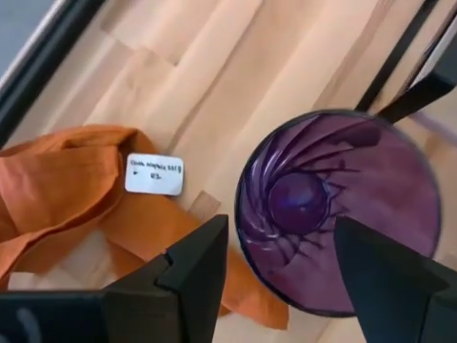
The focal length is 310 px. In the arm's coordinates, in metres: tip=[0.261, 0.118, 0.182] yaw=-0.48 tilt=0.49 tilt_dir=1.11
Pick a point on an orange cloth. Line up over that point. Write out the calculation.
Orange cloth: at (62, 200)
Spot straight below the gripper: (277, 226)
Gap right in the picture ≈ -0.173 m
Gap up in the picture ≈ 0.019 m
Picture right, in the arm's axes = (cos(yaw), sin(yaw)) = (cos(-0.48), sin(-0.48)) = (0.887, -0.462)
Picture up, in the arm's axes = (-sin(yaw), cos(yaw)) = (0.462, 0.887)
Move = gap right · picture right + gap up · picture up = -0.173 · (0.887, -0.462) + 0.019 · (0.462, 0.887) = (-0.145, 0.097) m
Target = tip + move = (0.261, 0.118) + (-0.145, 0.097) = (0.116, 0.215) m
Distance to move = √((-0.145)² + 0.097²) = 0.174 m
Lined up already (within 0.02 m)? 0.174 ≥ 0.02, so no
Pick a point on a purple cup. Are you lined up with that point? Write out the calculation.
Purple cup: at (338, 205)
Spot straight below the gripper: (277, 226)
Gap right in the picture ≈ 0.028 m
Gap up in the picture ≈ 0.010 m
Picture right, in the arm's axes = (cos(yaw), sin(yaw)) = (cos(-0.48), sin(-0.48)) = (0.887, -0.462)
Picture up, in the arm's axes = (-sin(yaw), cos(yaw)) = (0.462, 0.887)
Move = gap right · picture right + gap up · picture up = 0.028 · (0.887, -0.462) + 0.010 · (0.462, 0.887) = (0.029, -0.004) m
Target = tip + move = (0.261, 0.118) + (0.029, -0.004) = (0.290, 0.114) m
Distance to move = √(0.029² + (-0.004)²) = 0.029 m
Lined up (within 0.02 m)? 0.029 ≥ 0.02, so no
